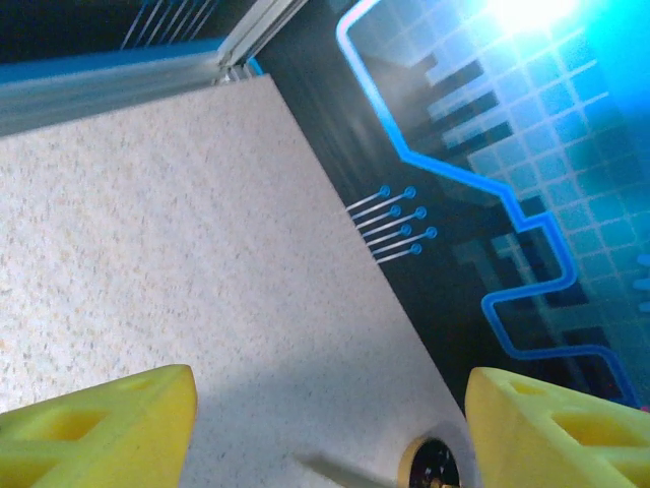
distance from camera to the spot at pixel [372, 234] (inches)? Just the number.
27.5

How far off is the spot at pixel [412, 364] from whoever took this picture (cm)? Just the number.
71.0

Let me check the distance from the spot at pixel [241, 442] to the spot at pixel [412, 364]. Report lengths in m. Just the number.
0.362

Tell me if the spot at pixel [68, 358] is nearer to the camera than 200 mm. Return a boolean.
False

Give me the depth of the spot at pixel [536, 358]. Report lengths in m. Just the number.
0.634

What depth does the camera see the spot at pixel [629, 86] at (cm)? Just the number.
42.3

